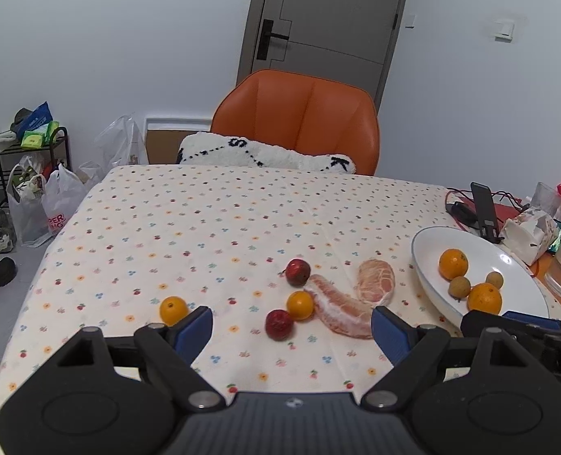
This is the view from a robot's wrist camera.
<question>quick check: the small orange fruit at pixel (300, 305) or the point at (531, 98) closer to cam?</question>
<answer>The small orange fruit at pixel (300, 305)</answer>
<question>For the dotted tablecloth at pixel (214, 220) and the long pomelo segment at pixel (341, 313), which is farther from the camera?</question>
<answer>The dotted tablecloth</answer>
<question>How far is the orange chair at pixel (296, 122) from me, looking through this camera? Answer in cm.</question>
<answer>~86.6 centimeters</answer>
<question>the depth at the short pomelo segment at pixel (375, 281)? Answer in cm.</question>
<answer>~29.6 centimeters</answer>
